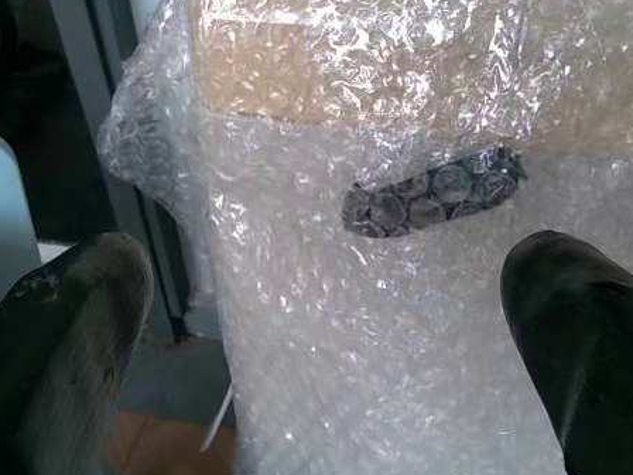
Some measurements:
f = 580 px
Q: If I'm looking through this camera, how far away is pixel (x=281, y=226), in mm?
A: The depth is 197 mm.
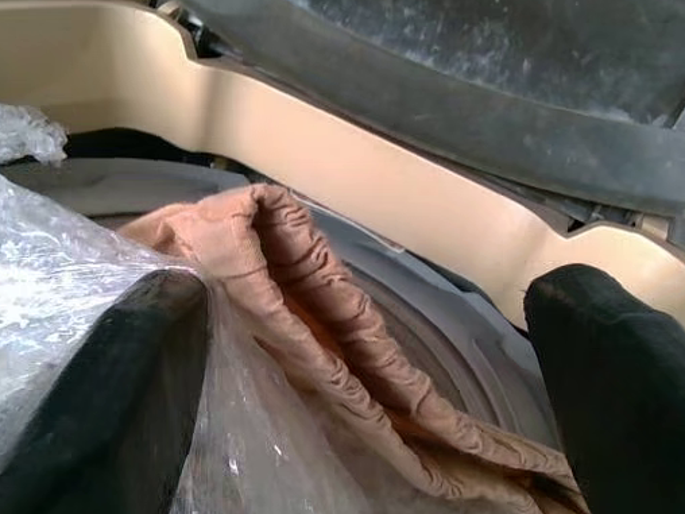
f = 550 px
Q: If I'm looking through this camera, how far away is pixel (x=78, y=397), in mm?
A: The depth is 58 mm.
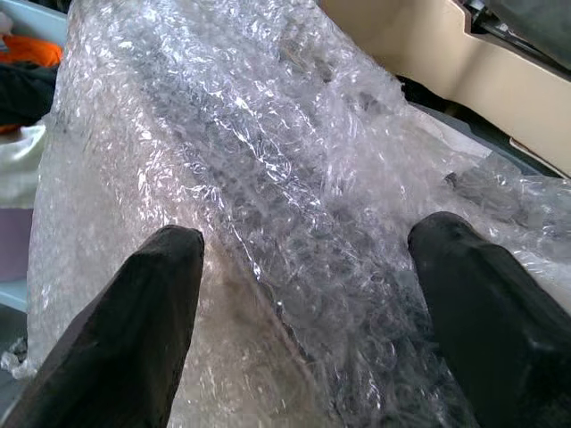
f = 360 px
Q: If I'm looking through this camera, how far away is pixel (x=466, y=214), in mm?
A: The depth is 113 mm.
